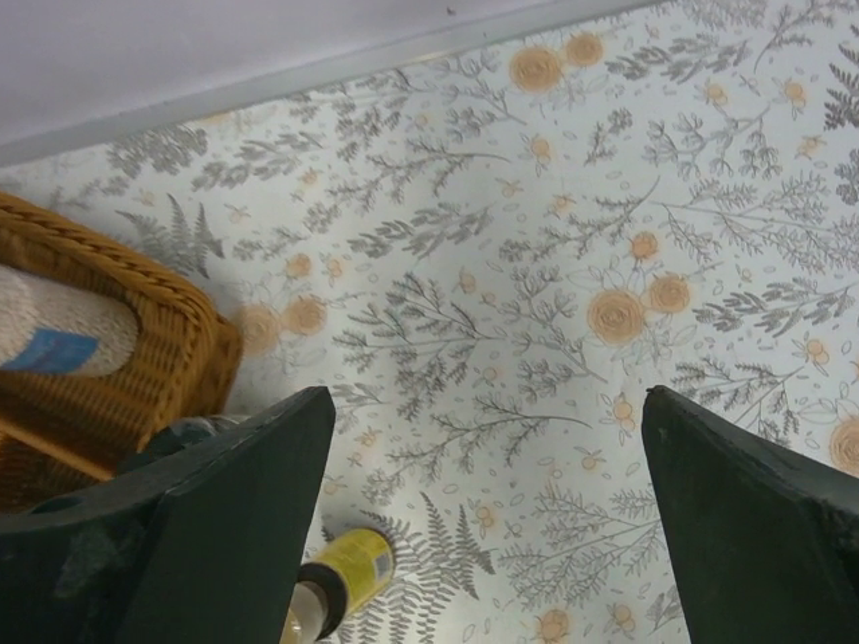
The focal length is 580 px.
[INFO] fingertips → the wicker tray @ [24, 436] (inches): 14
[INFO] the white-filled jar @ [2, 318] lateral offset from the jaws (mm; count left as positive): 259
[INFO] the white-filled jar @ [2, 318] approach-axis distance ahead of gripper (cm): 12
